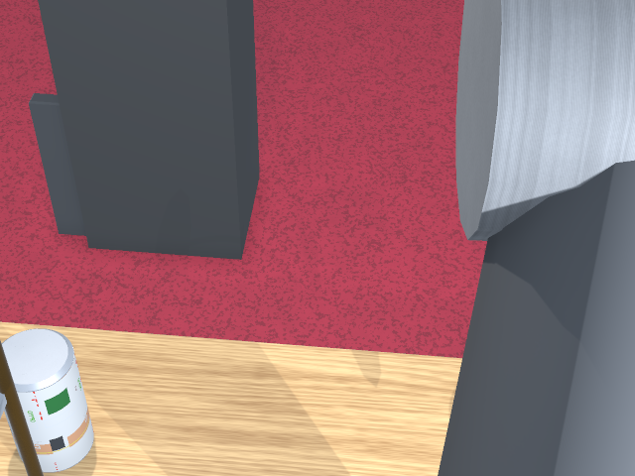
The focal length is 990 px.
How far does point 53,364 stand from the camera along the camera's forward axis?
0.804m

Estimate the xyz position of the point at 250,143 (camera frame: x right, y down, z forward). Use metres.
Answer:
(-0.159, -0.226, 2.367)

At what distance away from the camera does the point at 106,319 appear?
2.227m

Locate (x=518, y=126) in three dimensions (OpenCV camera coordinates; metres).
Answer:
(0.052, -0.029, 0.255)

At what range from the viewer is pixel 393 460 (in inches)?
34.77

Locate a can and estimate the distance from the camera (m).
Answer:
(50,397), 0.802 m

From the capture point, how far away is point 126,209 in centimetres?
228.8

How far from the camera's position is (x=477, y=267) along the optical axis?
2.360 m

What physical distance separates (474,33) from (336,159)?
7.711 ft

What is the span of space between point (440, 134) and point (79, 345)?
6.203 feet

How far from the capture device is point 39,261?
2359mm

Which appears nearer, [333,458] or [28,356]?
[28,356]

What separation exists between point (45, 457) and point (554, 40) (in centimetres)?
70.8

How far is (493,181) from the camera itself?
26.4cm

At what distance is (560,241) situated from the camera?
0.263 metres

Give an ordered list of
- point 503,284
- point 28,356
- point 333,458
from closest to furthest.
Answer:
1. point 503,284
2. point 28,356
3. point 333,458

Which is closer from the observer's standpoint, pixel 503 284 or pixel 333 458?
pixel 503 284

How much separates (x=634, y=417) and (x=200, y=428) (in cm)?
69.6
